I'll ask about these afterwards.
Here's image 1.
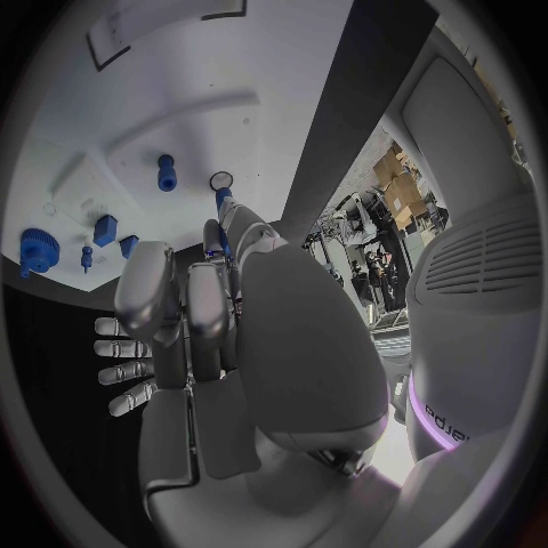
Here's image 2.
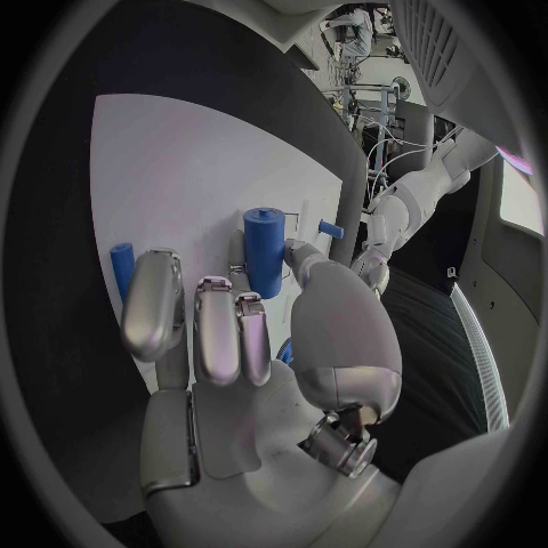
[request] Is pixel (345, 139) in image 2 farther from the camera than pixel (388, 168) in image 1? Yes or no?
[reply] no
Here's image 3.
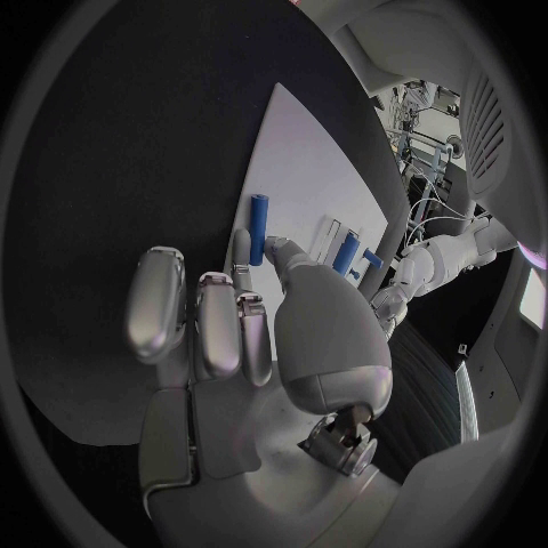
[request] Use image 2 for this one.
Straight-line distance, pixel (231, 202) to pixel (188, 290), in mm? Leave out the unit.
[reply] 72
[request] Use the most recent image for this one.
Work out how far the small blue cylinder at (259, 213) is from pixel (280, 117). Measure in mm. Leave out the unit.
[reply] 69
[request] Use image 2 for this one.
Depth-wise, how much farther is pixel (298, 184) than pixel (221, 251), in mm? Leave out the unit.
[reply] 53
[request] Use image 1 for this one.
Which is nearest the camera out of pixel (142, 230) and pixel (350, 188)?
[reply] pixel (142, 230)
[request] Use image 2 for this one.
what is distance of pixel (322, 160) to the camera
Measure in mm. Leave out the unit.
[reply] 223
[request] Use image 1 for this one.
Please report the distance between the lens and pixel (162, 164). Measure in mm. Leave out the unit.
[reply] 81
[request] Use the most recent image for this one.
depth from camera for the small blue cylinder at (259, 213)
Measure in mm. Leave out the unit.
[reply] 119
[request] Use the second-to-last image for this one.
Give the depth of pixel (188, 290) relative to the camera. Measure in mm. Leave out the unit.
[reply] 122
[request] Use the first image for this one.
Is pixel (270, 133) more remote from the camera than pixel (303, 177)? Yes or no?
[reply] no
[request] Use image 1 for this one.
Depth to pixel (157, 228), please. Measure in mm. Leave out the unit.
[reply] 146
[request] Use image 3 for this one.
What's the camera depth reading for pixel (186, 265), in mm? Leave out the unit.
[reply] 121
